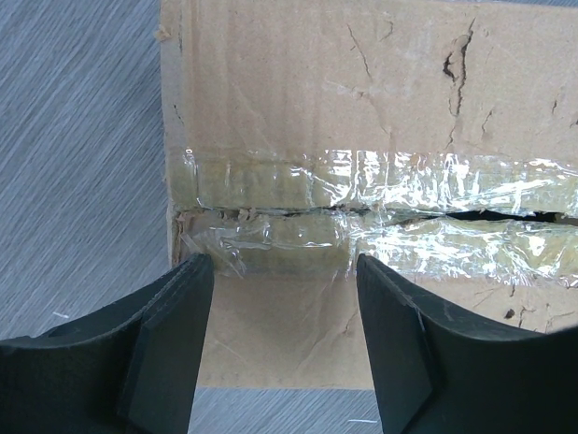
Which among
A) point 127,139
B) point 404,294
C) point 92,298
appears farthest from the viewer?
point 92,298

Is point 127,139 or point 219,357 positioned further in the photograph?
point 127,139

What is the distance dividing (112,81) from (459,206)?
21.1 centimetres

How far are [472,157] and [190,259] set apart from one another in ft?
0.384

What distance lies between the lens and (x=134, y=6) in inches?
8.58

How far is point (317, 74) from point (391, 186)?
0.052 metres

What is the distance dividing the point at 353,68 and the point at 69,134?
191 millimetres

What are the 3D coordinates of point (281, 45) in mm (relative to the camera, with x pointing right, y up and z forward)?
(-3, 62, 131)

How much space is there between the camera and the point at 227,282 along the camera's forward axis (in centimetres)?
15.2

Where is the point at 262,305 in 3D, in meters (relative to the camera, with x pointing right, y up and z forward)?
(-0.011, -0.037, 0.155)

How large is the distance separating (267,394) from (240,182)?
0.683 ft

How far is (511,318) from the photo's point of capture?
0.546ft

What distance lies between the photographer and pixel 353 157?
14.3 cm

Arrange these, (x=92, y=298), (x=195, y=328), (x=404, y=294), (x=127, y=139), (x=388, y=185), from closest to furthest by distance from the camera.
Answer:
(x=404, y=294) → (x=195, y=328) → (x=388, y=185) → (x=127, y=139) → (x=92, y=298)

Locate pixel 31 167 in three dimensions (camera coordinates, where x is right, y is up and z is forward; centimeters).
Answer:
(-16.7, 3.2, 23.6)

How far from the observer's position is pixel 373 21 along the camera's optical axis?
130mm

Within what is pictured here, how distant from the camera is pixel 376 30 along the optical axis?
13.1 cm

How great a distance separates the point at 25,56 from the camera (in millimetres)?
221

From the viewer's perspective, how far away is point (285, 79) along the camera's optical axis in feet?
0.440

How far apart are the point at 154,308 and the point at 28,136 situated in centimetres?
20.8

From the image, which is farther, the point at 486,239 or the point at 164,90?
the point at 486,239

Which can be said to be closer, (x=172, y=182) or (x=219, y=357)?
(x=172, y=182)

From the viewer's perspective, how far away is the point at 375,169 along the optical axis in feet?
0.475
